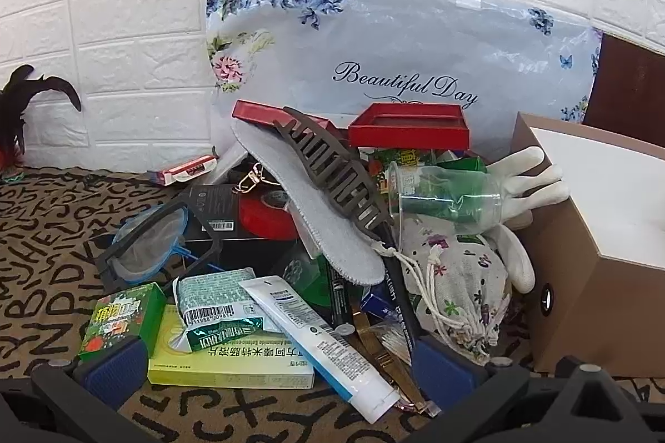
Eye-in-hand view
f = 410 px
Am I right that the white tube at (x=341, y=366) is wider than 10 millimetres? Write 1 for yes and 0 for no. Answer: 1
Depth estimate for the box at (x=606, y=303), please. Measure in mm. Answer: Its depth is about 212 millimetres.
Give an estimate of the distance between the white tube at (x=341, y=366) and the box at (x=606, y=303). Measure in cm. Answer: Looks like 19.1 centimetres.
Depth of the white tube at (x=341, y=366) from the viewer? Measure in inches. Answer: The white tube at (x=341, y=366) sits about 10.2 inches away.
